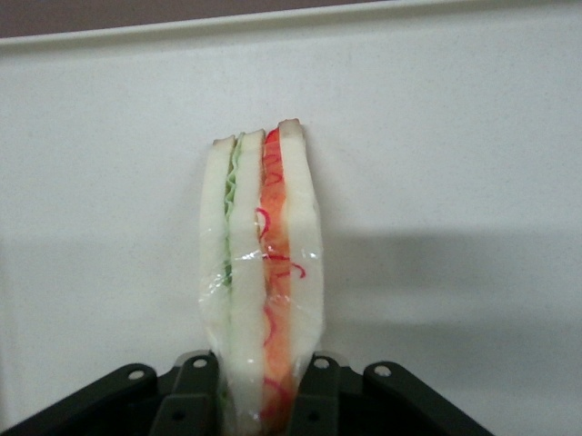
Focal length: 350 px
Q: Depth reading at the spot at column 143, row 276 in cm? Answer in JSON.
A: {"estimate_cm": 20.9}
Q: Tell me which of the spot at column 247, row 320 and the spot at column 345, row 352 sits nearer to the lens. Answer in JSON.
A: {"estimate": "spot at column 247, row 320"}
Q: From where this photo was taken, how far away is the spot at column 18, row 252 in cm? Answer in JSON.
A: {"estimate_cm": 21.5}
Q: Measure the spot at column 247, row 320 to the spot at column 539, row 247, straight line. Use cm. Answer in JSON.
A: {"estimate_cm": 15.7}
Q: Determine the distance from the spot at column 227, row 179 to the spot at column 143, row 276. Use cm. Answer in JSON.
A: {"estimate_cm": 9.8}
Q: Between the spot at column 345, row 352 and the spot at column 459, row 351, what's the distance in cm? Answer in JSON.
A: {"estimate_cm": 6.2}
